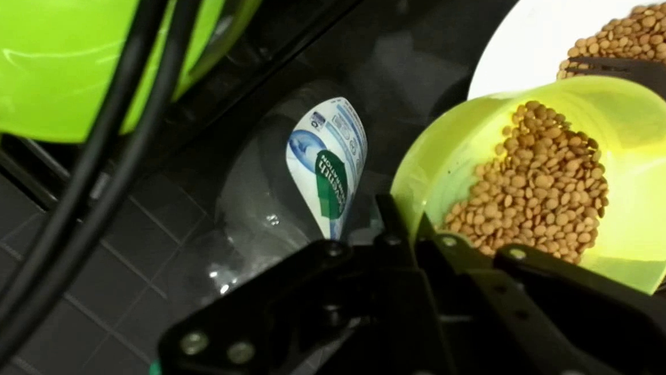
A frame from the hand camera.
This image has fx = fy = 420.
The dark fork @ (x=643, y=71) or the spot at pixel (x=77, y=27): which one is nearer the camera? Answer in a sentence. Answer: The spot at pixel (x=77, y=27) is closest.
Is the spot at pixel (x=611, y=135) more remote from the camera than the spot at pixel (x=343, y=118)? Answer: nope
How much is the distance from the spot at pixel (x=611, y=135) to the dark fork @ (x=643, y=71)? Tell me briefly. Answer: Looks like 0.085 meters.
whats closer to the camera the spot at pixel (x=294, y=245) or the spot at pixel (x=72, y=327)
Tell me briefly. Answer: Going with the spot at pixel (x=294, y=245).
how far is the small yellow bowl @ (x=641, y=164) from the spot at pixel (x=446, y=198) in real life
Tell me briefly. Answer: 0.083 meters
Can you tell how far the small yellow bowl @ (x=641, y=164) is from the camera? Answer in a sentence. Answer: I'd say 0.185 meters.
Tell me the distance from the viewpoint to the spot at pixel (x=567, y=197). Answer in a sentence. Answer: It's roughly 0.199 meters from the lens.
